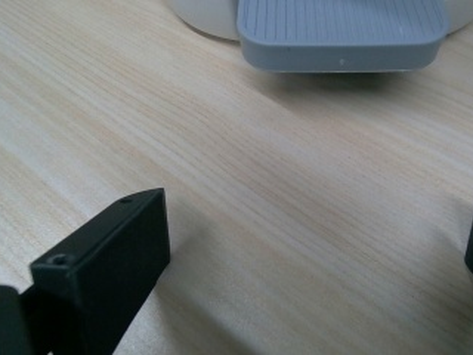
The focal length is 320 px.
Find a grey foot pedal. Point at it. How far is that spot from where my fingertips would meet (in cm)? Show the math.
Where the fingertips would meet: pixel (310, 196), depth ≈ 11.2 cm
Grey foot pedal: pixel (303, 36), depth ≈ 9.8 cm
Ahead = object depth - fingertip depth = 9.8 - 11.2 = -1.4 cm
Right of the fingertips ≈ -0.3 cm
Down from the fingertips ≈ -5.0 cm
Distance = √(ahead² + right² + down²) = √((-1.4)² + (-0.3)² + (-5.0)²) = 5.2 cm
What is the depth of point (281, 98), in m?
0.127
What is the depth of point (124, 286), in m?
0.063
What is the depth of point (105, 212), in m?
0.068
